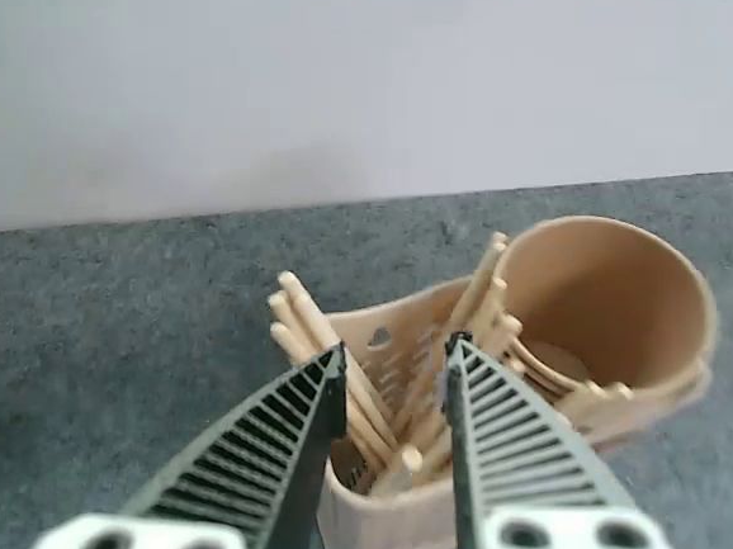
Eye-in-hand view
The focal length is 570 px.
**Compare the depth of the cups at (600, 296) and the chopsticks at (316, 327); which is closer to the camera? Answer in JSON.**
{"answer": "chopsticks"}

**What's the depth to pixel (605, 495)? Measure in cm. Answer in JSON.**
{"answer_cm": 8.2}

**From where this photo was taken, how far away is pixel (221, 332)? Measure in cm. Answer in JSON.**
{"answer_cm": 39.0}

**How much distance separates the camera from pixel (583, 544)? Measure in cm. Answer in JSON.**
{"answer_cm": 7.3}

**Tell me the distance from the viewpoint to pixel (280, 174). Measure in cm. Answer in JSON.**
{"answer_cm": 44.6}

